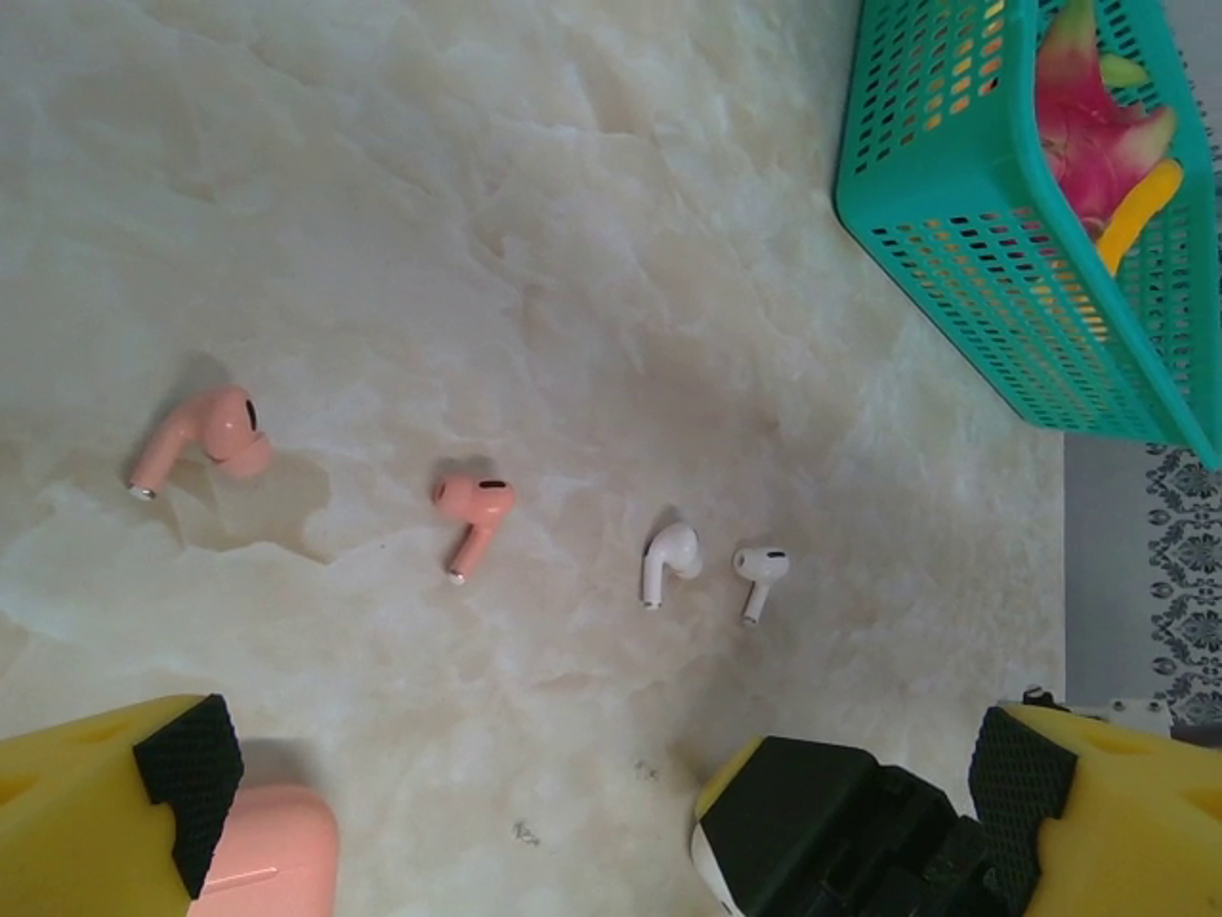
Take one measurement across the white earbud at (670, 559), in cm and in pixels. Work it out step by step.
Physical size ≈ 2.6 cm
Edge pixels: (642, 584), (697, 537)
Size in pixels = √((697 - 642)² + (584 - 537)²) = 72 px
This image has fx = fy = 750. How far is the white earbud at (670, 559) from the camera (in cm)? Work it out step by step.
Depth = focal length · physical size / size in pixels = 750 · 2.6 / 72 = 27.1 cm
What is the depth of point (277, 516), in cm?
18.9
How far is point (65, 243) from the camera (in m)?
0.164
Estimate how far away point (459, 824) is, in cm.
21.5
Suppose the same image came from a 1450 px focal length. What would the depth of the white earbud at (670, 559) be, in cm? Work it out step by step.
Depth = focal length · physical size / size in pixels = 1450 · 2.6 / 72 = 52.4 cm
